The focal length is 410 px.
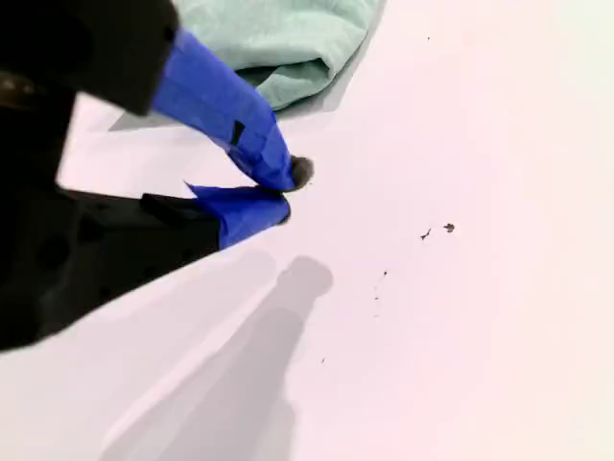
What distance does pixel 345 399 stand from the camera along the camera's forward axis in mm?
109

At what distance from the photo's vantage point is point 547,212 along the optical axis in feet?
0.41

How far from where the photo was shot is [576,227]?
11.7 centimetres

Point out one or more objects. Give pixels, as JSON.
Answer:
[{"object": "t-shirt", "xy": [279, 39]}]

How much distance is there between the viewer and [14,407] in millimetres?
156

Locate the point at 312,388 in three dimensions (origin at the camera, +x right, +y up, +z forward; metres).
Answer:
(-0.004, -0.050, 0.114)

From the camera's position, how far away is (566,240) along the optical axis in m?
0.12

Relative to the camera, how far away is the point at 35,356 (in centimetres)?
17.2

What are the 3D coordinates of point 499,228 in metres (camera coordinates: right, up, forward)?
(0.052, -0.002, 0.127)

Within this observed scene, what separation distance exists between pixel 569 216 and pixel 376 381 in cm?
7.5

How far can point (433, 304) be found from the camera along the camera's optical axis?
4.62 inches

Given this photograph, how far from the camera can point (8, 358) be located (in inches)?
7.02
